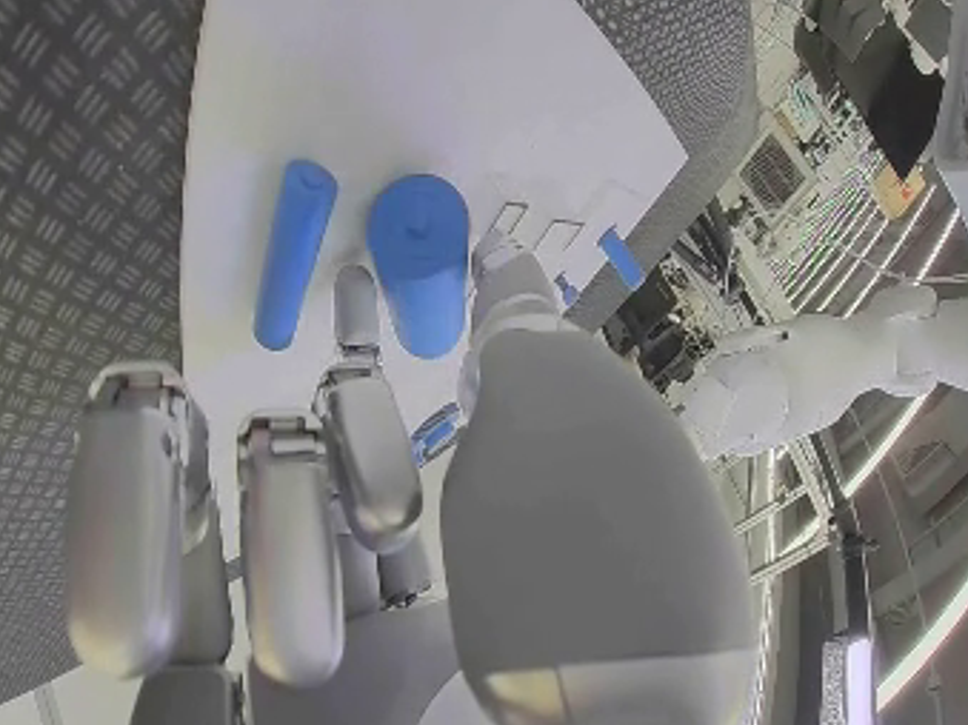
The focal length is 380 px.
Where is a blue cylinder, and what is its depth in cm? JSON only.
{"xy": [306, 198], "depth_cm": 8.6}
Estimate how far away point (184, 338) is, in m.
0.11
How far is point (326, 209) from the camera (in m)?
0.09
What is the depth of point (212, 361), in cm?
12.5
